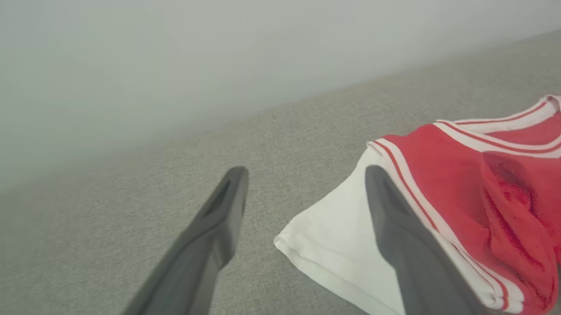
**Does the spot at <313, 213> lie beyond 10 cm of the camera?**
Yes

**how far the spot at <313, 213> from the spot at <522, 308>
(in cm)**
The segment joining the spot at <313, 213> and the spot at <522, 308> has a length of 15 cm.

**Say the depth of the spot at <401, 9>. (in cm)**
The photo places the spot at <401, 9> at a depth of 47 cm.

